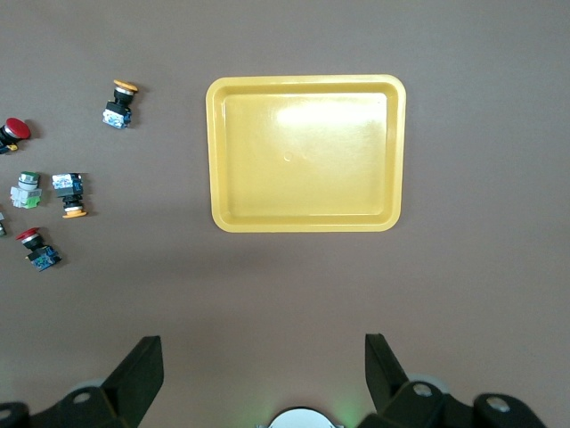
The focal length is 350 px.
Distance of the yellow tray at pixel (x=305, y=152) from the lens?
around 615 mm
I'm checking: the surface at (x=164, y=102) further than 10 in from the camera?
yes
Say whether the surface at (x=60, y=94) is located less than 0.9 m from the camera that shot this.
yes
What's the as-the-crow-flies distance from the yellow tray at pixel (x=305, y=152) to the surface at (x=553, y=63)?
around 436 mm
